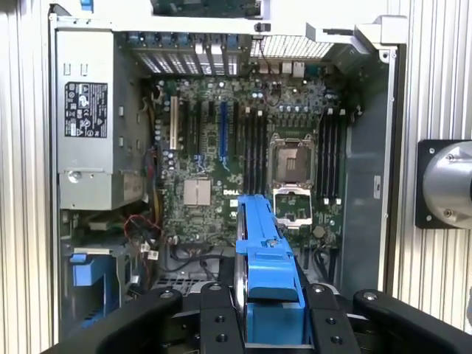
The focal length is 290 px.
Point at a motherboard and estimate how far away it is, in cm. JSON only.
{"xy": [262, 134], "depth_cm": 48.1}
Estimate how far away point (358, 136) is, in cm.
44.5
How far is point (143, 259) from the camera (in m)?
0.436
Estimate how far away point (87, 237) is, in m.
0.379
